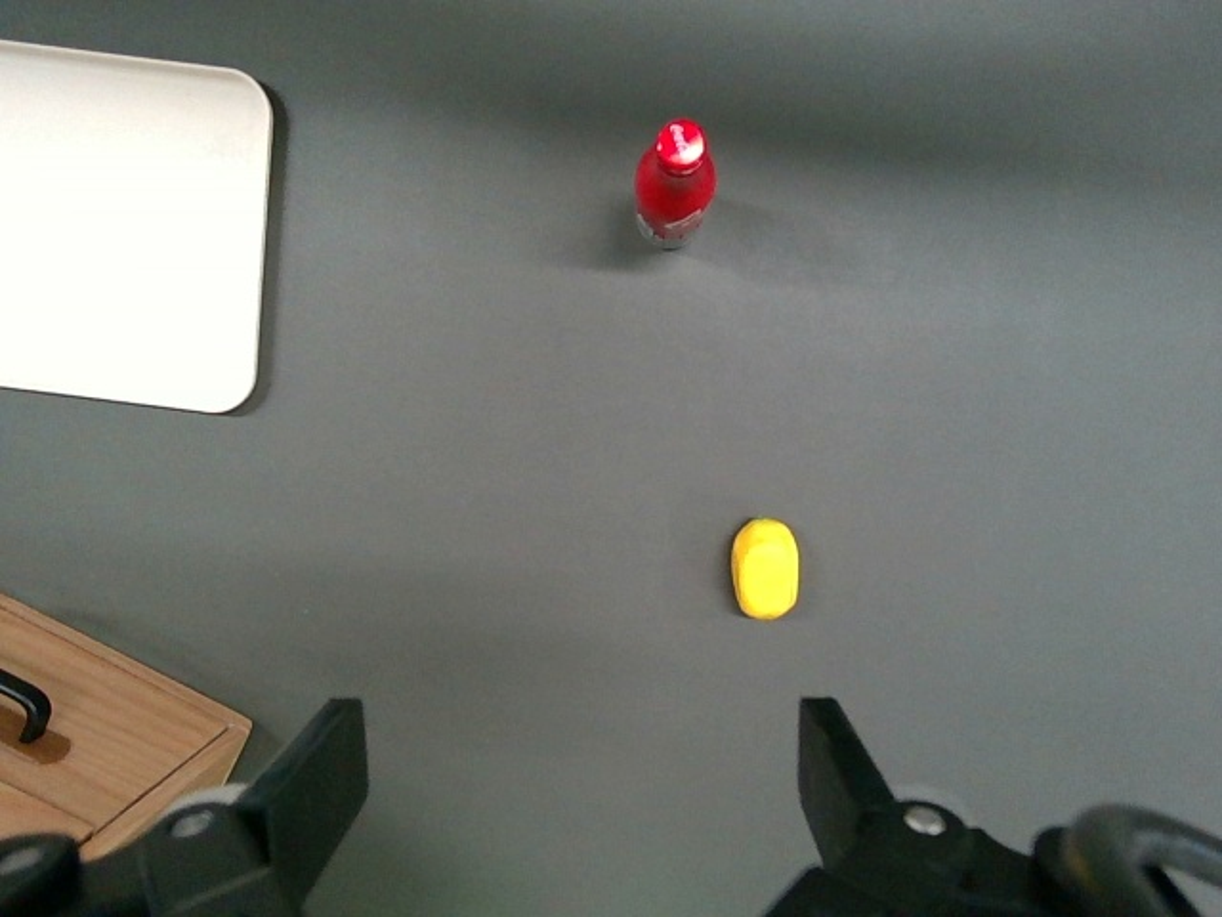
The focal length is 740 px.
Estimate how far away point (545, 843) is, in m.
0.64
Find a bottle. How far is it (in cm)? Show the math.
Position in the image: (676, 176)
Endpoints: (636, 184), (715, 184)
Apparent span = 715 - 636 = 79 px
True span: about 4.8 cm
Distance = focal length * true span / apparent span = 740 * 4.8 / 79 = 45.0 cm
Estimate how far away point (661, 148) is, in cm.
40.5
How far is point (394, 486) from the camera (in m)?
0.60
